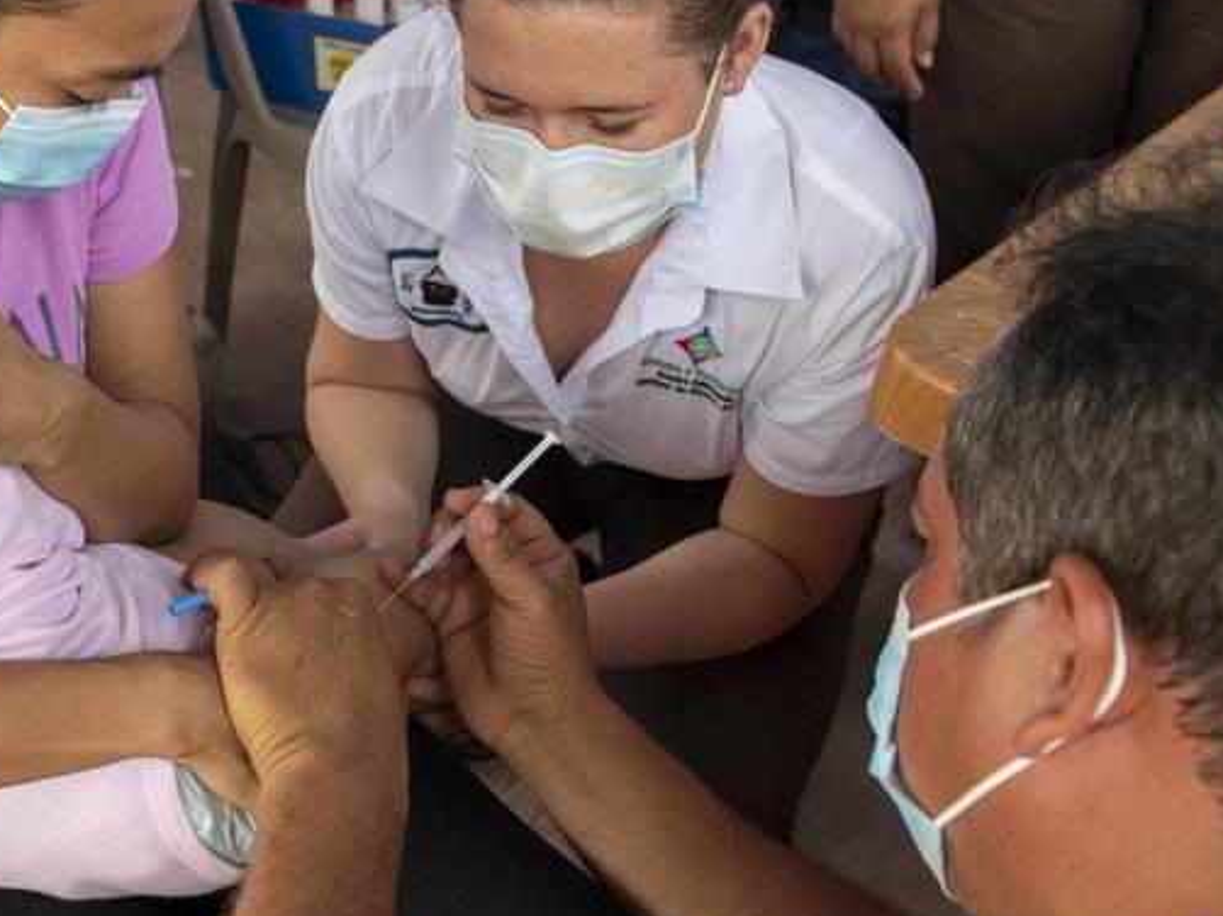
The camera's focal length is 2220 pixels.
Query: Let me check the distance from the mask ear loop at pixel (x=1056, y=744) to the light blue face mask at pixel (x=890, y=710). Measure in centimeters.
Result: approximately 11.6 cm
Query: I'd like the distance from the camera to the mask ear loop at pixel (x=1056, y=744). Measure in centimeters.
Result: approximately 75.1 cm
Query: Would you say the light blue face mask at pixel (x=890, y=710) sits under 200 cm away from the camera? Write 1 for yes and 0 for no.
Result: 1
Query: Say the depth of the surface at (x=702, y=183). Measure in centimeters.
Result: approximately 120.4 cm
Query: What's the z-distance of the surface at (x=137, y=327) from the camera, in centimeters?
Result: approximately 122.1 cm
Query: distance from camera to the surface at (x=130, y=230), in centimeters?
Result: approximately 119.9 cm
